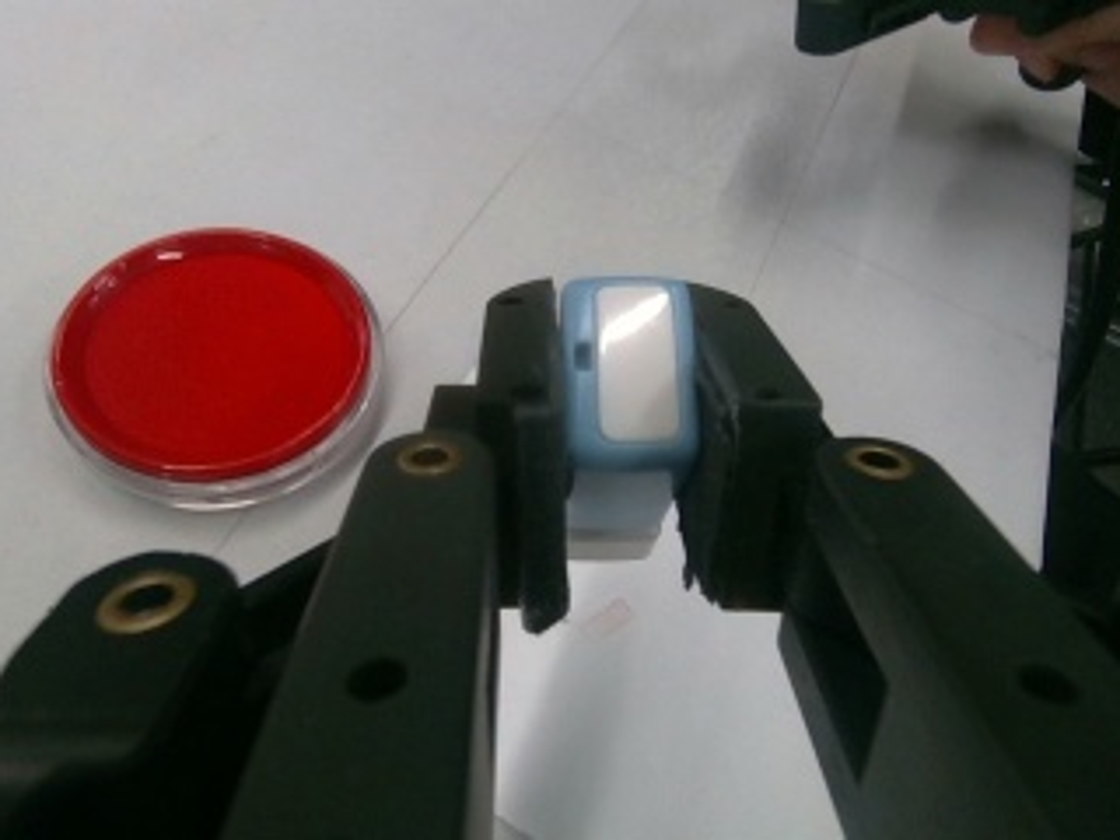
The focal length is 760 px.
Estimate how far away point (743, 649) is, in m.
0.19
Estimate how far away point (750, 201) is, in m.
0.28
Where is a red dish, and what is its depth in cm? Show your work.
Position in the image: (211, 362)
Edges: (54, 357), (369, 357)
Apparent span = 369 - 54 = 315 px
True span ≈ 7.3 cm
Distance = focal length * true span / apparent span = 760 * 7.3 / 315 = 17.6 cm
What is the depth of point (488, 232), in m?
0.24
